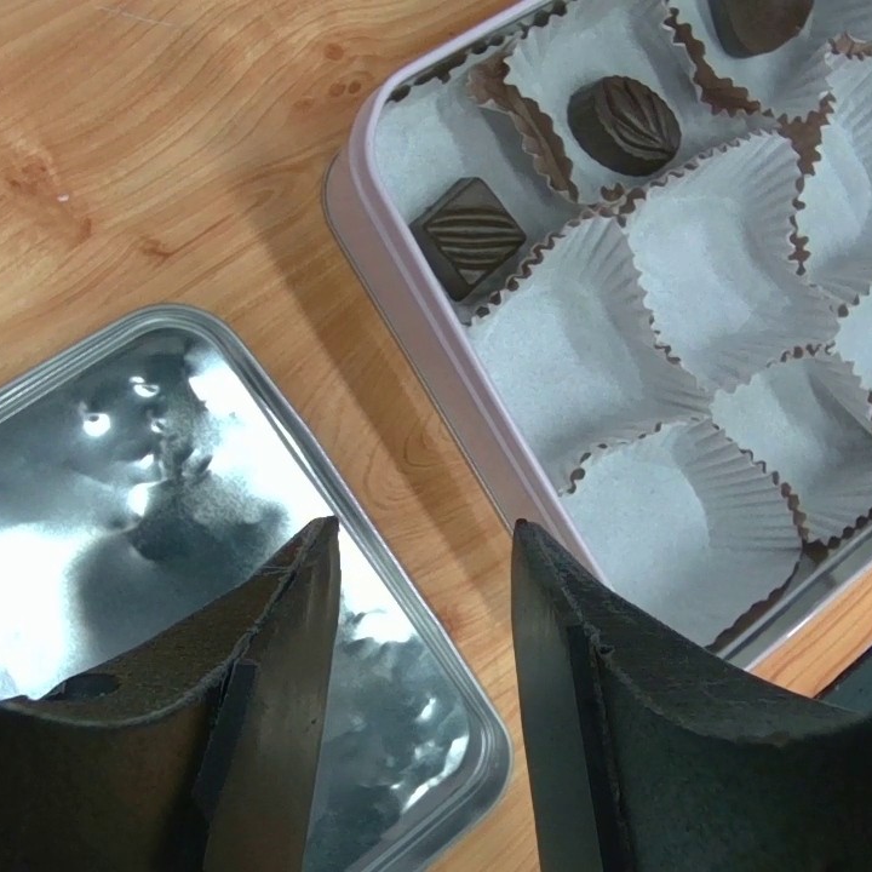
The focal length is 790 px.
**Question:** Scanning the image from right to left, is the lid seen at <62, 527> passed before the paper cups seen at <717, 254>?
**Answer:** no

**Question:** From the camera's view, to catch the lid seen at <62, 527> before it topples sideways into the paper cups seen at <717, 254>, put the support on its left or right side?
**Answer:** right

